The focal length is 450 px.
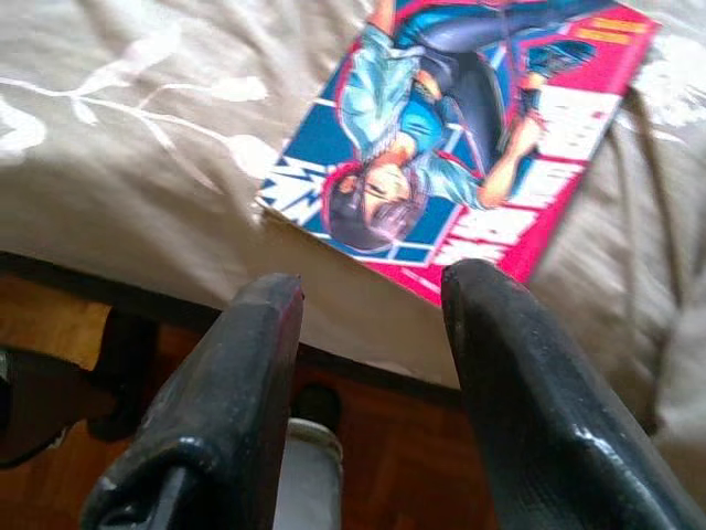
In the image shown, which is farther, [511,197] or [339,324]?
[339,324]

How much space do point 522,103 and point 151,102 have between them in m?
0.214

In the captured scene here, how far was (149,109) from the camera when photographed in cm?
25.4

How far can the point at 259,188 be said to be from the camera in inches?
9.77

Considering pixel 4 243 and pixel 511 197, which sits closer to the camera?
pixel 511 197

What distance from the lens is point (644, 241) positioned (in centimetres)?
25.3

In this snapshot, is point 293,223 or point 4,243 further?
point 4,243

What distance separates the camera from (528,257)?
24.2 cm

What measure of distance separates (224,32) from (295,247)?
5.31 inches

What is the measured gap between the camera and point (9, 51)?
25.7cm

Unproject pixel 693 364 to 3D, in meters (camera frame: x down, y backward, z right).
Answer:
(0.052, -0.222, 0.175)

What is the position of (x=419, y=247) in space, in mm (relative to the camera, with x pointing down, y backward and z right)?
(-8, -243, 38)

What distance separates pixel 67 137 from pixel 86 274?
0.097 m

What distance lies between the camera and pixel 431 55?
254 mm

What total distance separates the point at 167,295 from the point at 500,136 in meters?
0.234

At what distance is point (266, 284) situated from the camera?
0.283 ft

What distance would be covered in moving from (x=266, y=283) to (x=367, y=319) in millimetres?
202

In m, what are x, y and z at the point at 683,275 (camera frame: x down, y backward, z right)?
(0.008, -0.246, 0.188)

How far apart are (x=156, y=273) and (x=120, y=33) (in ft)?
0.474

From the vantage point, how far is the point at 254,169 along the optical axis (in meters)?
0.249

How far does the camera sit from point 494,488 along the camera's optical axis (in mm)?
75
